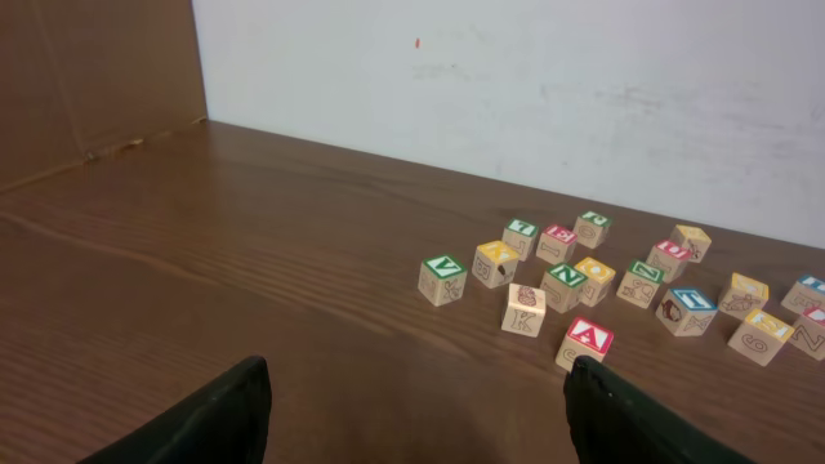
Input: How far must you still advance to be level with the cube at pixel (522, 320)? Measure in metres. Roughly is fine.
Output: About 0.20 metres
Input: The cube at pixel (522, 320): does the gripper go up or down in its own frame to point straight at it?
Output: Down
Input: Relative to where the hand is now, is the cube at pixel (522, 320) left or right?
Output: Right
